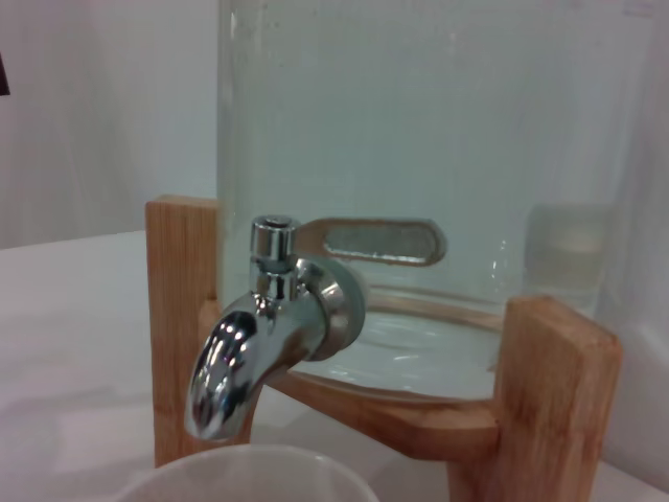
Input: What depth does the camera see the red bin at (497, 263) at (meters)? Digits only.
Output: no red bin in this image
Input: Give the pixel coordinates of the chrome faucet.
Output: (262, 335)
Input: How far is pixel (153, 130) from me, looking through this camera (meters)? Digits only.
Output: 0.697
